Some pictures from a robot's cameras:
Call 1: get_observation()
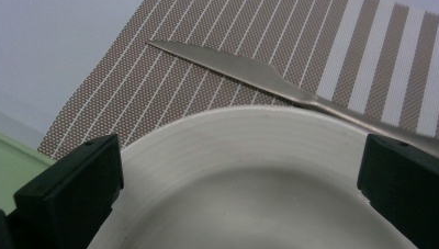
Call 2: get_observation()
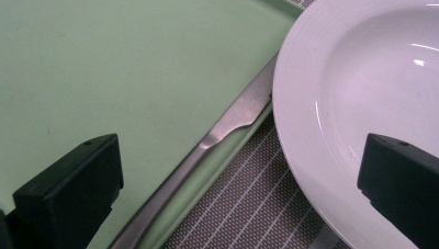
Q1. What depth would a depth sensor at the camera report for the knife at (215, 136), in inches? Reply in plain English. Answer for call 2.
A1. The distance from the camera to the knife at (215, 136) is 6.8 inches.

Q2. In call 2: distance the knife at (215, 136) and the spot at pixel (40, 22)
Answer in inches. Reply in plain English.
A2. The straight-line distance between the knife at (215, 136) and the spot at pixel (40, 22) is 7.8 inches.

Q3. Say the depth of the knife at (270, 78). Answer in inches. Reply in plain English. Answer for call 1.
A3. From the lens, the knife at (270, 78) is about 6.8 inches away.

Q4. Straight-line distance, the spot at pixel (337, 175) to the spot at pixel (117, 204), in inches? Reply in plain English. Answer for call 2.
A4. The vector from the spot at pixel (337, 175) to the spot at pixel (117, 204) has a length of 5.6 inches.

